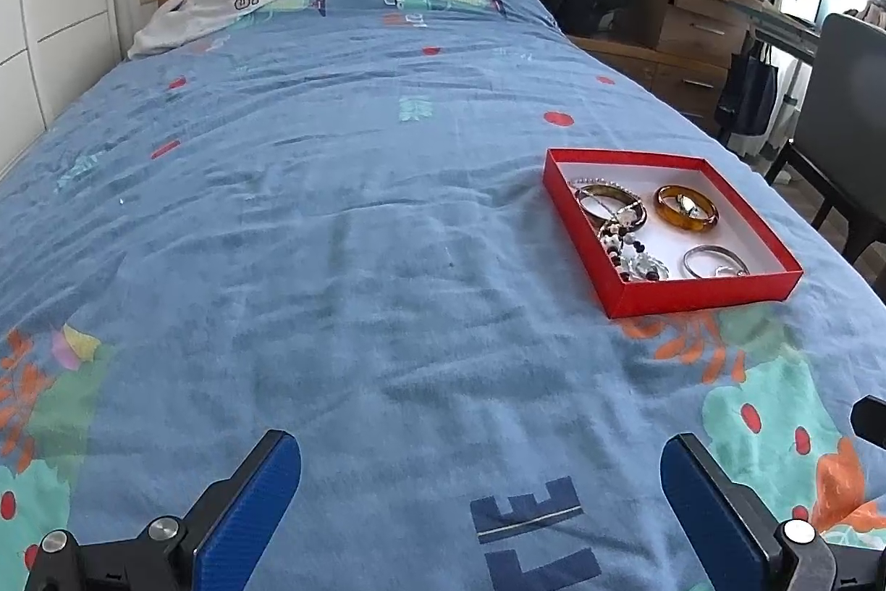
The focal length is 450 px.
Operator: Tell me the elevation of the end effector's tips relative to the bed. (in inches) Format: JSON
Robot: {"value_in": 4.6}
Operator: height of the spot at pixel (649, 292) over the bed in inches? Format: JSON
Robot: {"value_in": 0.9}
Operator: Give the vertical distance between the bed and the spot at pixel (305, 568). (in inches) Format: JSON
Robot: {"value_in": 0.0}
